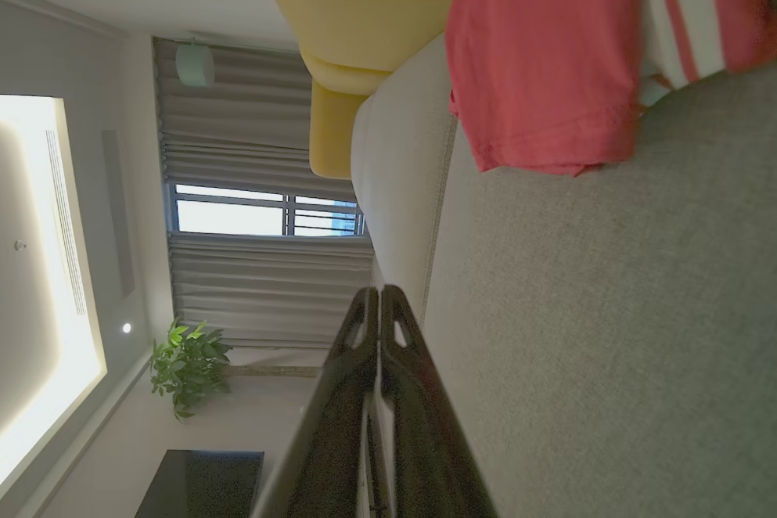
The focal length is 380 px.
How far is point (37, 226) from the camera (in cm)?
270.3
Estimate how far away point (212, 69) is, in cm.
291.6
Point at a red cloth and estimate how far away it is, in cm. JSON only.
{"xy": [543, 35], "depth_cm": 15.9}
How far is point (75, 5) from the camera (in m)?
2.24
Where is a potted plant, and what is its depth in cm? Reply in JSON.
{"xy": [188, 362], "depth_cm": 323.6}
